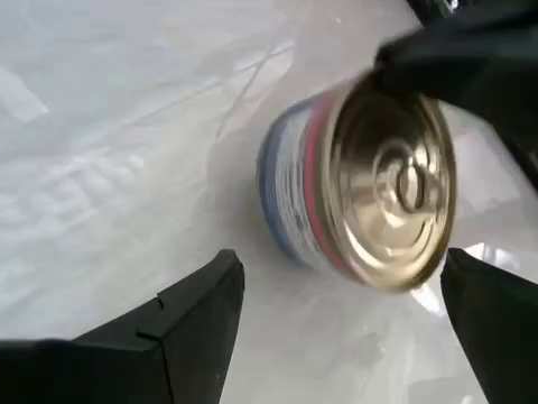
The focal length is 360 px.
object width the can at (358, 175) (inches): 3
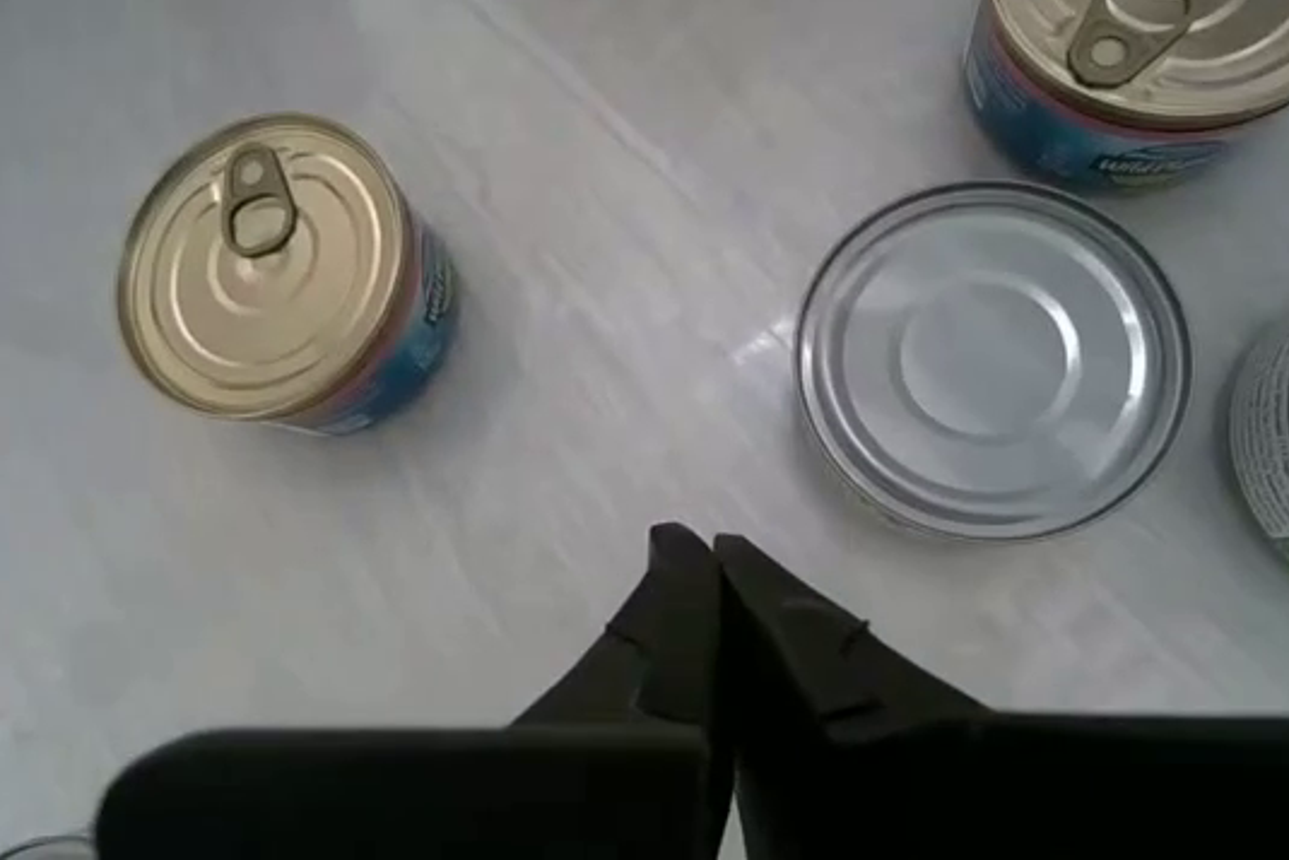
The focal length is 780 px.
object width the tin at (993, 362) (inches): 3
